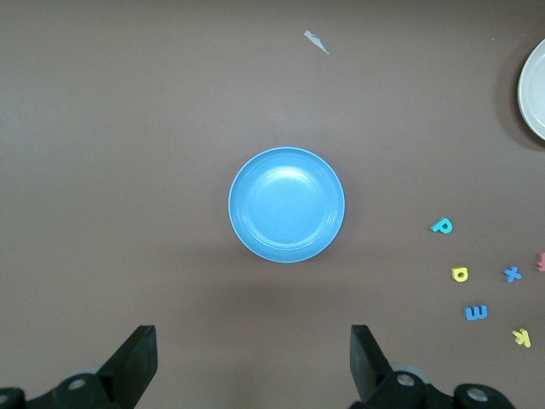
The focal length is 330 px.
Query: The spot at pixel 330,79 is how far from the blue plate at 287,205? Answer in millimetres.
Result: 228 mm
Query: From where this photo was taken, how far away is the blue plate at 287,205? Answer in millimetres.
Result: 579 mm
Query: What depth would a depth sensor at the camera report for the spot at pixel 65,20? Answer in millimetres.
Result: 562 mm
